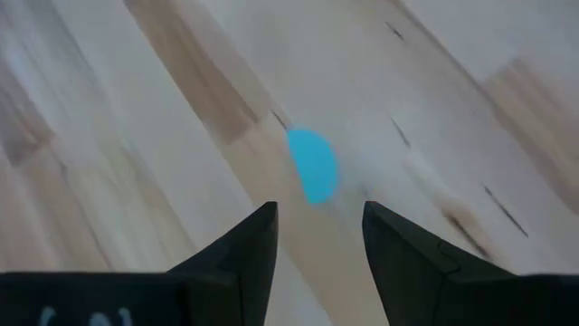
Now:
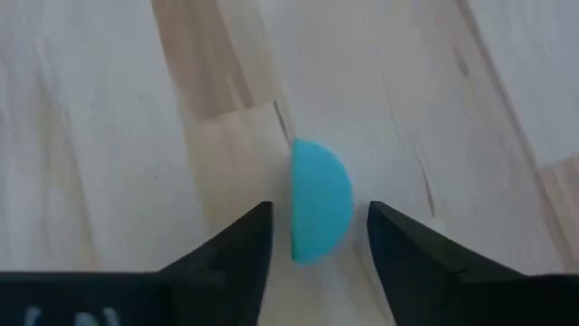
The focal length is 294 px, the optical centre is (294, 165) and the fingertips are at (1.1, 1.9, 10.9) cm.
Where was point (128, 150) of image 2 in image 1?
[194, 178]
